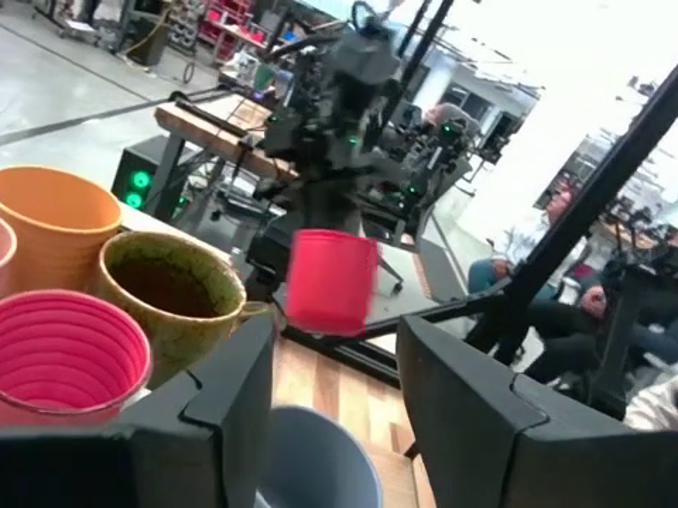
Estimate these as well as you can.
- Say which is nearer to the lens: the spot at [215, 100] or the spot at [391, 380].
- the spot at [391, 380]
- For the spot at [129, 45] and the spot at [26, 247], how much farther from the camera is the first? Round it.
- 514 centimetres
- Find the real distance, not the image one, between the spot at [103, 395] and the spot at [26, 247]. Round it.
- 10 centimetres
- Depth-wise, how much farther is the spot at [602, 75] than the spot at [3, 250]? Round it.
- 426 centimetres
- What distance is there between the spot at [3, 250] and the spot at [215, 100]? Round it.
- 200 centimetres
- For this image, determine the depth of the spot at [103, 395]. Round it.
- 26 centimetres
